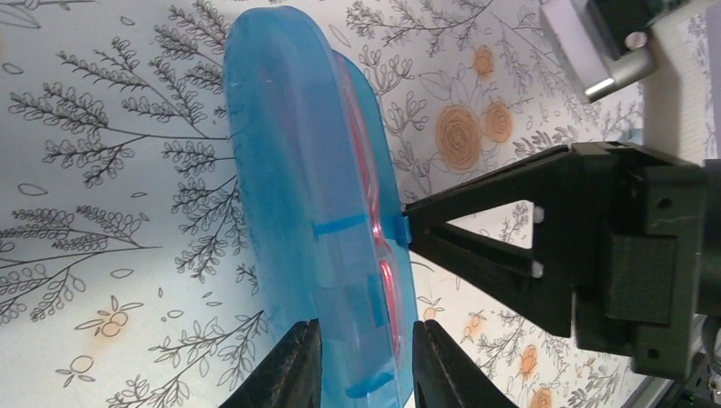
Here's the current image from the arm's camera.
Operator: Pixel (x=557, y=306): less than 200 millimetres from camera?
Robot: Yes
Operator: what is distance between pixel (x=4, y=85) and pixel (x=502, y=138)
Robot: ~244 millimetres
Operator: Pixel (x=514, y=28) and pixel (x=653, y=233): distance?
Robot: They're about 201 millimetres apart.
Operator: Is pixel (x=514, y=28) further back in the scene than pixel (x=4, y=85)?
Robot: Yes
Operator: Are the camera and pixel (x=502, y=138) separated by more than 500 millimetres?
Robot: No
